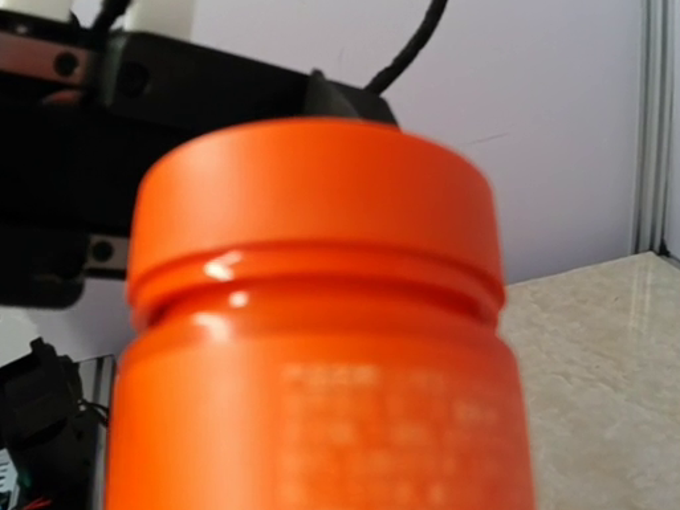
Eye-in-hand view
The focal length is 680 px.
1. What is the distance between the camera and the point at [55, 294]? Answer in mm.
I'd say 148 mm.
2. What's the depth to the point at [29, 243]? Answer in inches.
5.6 in.
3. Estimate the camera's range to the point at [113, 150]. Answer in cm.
Its depth is about 15.1 cm.
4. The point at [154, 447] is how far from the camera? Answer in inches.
I'd estimate 2.5 in.
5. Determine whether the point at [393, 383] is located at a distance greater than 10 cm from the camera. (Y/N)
N
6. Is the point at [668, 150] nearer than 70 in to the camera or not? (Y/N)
Y
